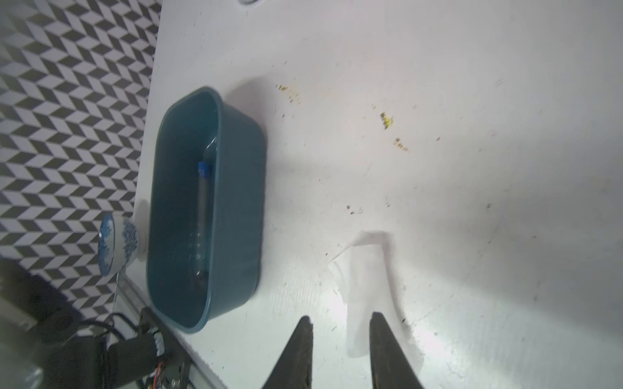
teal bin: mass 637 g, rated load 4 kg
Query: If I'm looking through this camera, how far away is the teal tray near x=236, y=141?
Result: 22.5 centimetres.
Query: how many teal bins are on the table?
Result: There is one teal bin.
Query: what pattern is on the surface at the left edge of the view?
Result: It has a repeating grey, white and black geometric pattern of slanted blocks in zigzag rows.
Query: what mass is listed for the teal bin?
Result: The teal bin's listed mass is 637 g.
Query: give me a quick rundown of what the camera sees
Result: A white tabletop with scattered crumbs, a crumpled white tissue, and a teal bin holding a pen-like item, with dark gripper tips at the bottom edge and a patterned surface on the left.
